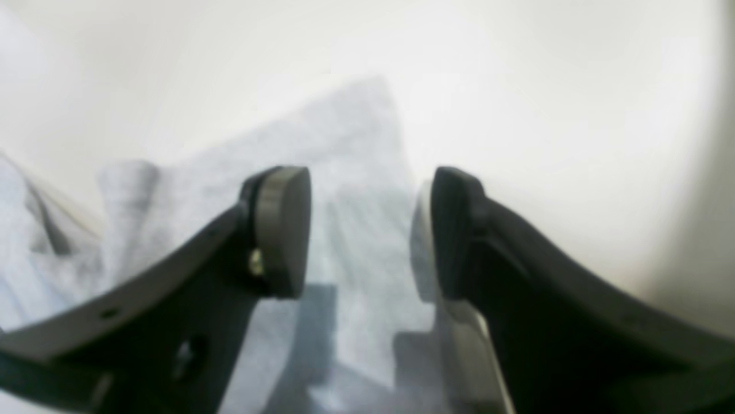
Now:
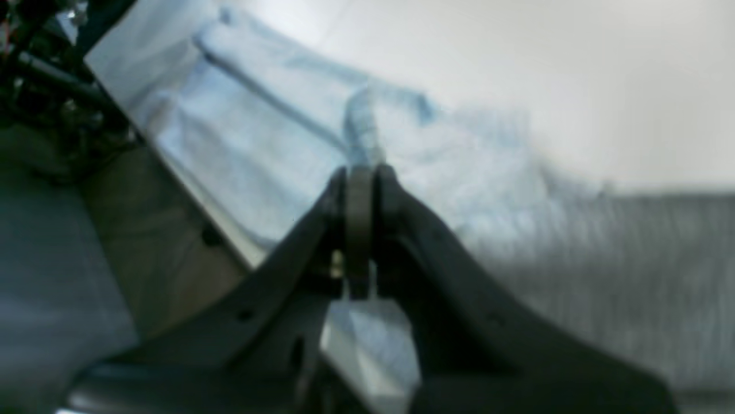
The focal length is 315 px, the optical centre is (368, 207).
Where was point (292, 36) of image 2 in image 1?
out of view
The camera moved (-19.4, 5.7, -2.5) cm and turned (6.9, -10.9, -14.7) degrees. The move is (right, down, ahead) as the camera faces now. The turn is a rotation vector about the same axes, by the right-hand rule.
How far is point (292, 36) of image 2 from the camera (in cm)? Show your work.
Same point in image 1: out of view, so can't triangulate
Depth by eye ≈ 33.1 cm
